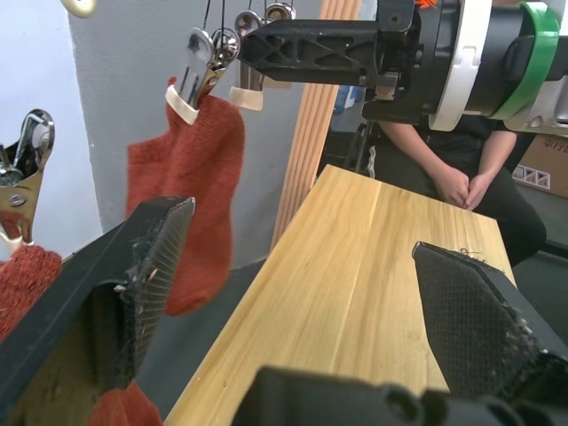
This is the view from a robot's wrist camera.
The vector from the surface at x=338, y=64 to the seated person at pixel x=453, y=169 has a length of thirty-four inches.
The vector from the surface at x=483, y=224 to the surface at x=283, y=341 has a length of thirteen inches.
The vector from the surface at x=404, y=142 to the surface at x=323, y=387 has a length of thirty-eight inches.
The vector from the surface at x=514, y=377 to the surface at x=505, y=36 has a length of five inches.
